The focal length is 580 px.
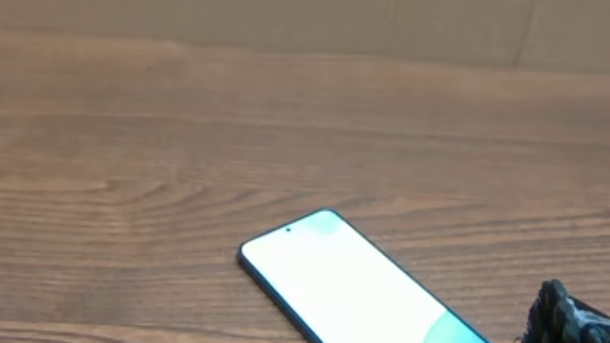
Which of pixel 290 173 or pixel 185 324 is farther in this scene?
pixel 290 173

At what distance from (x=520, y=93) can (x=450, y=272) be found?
11.66 inches

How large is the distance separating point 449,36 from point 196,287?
42.7cm

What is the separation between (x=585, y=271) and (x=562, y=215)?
0.056 meters

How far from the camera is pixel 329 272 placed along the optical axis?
1.115 ft

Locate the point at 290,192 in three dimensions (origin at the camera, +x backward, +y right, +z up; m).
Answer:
(-0.410, -0.011, -0.014)

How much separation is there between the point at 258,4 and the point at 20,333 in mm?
408

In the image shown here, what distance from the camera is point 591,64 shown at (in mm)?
663

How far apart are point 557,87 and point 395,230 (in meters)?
0.328

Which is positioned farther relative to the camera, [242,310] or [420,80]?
[420,80]

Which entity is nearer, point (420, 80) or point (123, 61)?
point (123, 61)

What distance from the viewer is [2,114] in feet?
1.457

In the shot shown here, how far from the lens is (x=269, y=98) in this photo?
51.9cm

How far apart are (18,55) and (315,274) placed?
0.379 m

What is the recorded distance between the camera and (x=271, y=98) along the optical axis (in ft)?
1.704

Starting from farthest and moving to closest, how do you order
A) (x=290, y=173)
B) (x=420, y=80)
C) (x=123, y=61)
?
(x=420, y=80) → (x=123, y=61) → (x=290, y=173)

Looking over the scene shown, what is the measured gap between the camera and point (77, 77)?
0.510 metres

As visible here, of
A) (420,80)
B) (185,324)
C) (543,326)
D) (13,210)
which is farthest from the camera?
(420,80)

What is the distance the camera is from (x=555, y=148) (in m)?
0.508

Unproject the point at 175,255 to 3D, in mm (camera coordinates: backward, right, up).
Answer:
(-345, -78, -49)

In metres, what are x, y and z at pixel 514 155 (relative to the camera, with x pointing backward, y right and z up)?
(-0.491, 0.172, 0.014)

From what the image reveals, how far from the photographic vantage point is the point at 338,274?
340 mm

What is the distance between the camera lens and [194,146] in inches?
17.37
